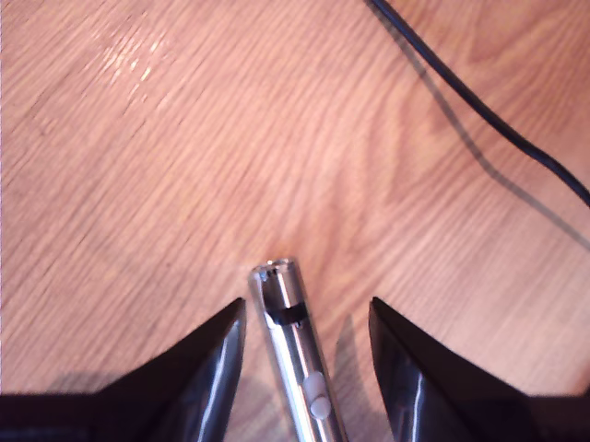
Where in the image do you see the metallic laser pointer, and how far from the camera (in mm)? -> (293, 354), 138 mm
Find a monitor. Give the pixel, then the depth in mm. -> I'd need a view that shows the monitor, and this one doesn't.
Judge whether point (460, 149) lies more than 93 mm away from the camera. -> Yes
